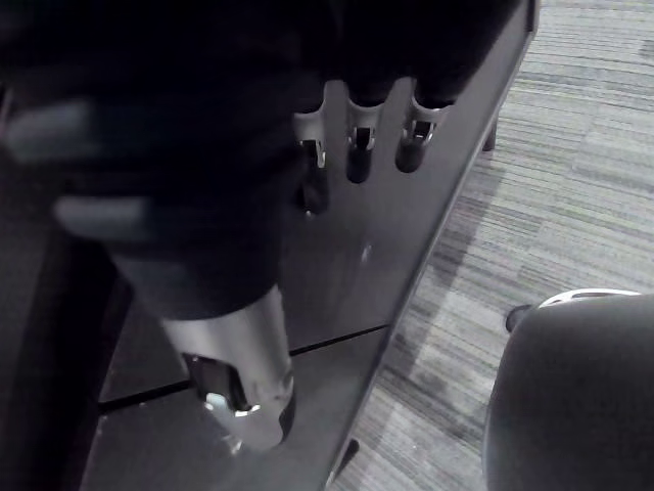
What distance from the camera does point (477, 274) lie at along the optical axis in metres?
0.573

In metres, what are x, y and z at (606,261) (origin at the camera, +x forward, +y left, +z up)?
(0.490, -0.463, -0.005)

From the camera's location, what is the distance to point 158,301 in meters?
0.055

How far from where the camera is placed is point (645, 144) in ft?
1.595

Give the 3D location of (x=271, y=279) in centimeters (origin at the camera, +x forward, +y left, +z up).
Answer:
(6.1, 0.9, -0.4)

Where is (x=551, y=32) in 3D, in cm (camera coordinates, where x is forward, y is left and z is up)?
(57.1, -44.0, 42.6)

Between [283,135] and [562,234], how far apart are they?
2.062ft

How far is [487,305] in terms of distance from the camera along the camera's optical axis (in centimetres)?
56.1

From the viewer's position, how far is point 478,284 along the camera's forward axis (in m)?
0.570

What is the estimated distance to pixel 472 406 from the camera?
0.555 meters

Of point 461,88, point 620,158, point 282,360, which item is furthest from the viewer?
point 620,158

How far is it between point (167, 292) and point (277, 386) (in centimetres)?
3.3

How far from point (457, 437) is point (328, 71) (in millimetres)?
665

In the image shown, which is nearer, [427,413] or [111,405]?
[111,405]

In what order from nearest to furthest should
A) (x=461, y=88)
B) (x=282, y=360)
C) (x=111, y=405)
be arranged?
(x=282, y=360) < (x=461, y=88) < (x=111, y=405)

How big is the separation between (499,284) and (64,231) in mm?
616

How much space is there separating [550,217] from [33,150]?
0.660 m

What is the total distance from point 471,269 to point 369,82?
0.577m

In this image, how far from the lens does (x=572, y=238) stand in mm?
513

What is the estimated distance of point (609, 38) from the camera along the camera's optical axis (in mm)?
520

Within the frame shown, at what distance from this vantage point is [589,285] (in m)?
0.498

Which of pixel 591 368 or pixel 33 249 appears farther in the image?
pixel 591 368

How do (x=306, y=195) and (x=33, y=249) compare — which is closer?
(x=33, y=249)
